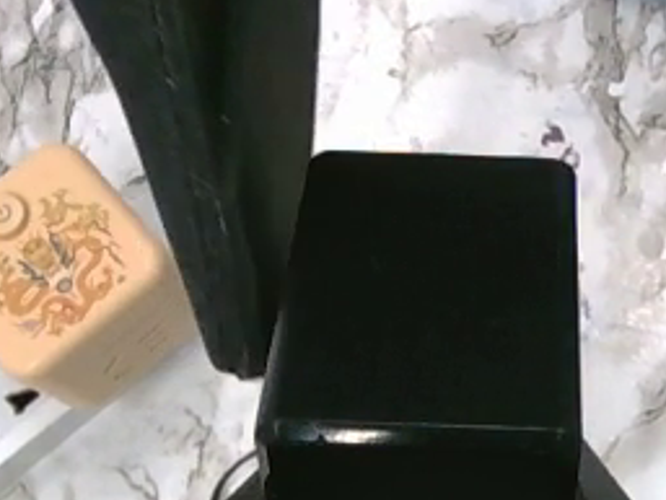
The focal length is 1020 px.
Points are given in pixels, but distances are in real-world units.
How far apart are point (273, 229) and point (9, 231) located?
0.202 m

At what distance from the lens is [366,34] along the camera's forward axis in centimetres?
41.7

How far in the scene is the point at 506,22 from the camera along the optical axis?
1.366ft

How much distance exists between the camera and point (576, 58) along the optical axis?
0.412 metres

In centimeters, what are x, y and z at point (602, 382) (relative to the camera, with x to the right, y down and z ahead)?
(10.5, 5.1, 38.3)

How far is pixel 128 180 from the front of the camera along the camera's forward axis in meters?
0.407

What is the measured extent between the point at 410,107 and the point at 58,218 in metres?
0.156

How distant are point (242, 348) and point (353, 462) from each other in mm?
34

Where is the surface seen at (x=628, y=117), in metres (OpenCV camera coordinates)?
(0.120, -0.054, 0.406)

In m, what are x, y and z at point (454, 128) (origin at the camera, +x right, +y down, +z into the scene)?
(0.049, -0.048, 0.407)

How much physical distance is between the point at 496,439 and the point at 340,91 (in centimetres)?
33.3

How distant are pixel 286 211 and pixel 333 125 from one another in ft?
0.925

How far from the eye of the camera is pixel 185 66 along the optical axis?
0.104 meters

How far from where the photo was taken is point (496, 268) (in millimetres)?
105

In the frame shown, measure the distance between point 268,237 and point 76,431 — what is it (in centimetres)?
28.5

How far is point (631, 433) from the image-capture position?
1.240 ft

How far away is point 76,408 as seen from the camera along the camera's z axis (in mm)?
340

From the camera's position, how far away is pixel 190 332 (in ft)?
1.166
